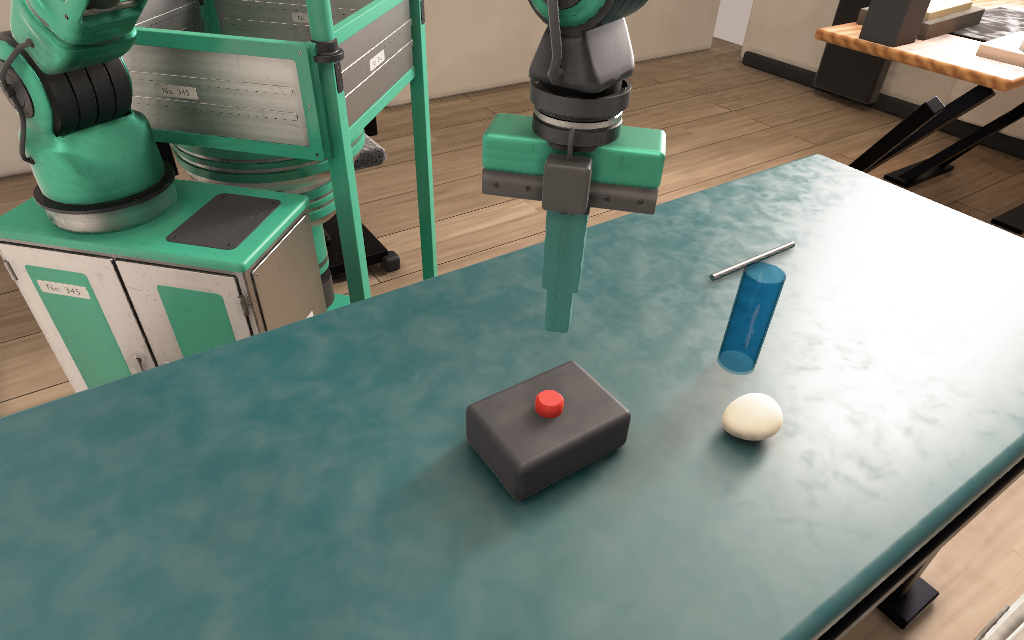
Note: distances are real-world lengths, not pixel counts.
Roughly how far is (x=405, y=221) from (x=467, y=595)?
2117 mm

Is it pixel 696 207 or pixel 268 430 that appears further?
pixel 696 207

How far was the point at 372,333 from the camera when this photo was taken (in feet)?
2.64

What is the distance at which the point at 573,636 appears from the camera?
1.680 feet

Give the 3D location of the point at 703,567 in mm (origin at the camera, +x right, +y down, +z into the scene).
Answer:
(167, 216, 564)

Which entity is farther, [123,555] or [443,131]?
[443,131]

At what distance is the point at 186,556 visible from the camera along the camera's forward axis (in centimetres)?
55.6

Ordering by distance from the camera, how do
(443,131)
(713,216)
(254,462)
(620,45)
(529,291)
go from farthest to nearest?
(443,131)
(713,216)
(529,291)
(254,462)
(620,45)

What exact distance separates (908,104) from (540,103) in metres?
3.96

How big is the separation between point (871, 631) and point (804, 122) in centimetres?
295.8

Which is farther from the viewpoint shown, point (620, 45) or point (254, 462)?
point (254, 462)

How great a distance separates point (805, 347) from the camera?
810 millimetres

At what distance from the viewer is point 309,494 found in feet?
2.00

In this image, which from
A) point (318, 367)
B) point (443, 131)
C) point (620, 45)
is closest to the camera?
point (620, 45)

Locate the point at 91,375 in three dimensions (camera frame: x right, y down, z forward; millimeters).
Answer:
(-692, 91, 1064)

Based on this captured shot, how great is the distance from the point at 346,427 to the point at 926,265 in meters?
0.87

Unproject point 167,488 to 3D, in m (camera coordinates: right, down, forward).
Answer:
(-0.325, 0.159, 0.611)

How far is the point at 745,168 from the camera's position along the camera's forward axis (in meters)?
3.03

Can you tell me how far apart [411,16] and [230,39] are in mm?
438

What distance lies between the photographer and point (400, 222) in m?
2.52

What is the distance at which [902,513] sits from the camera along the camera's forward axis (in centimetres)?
61.5

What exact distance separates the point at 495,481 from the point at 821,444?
347 millimetres

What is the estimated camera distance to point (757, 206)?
111.1 centimetres
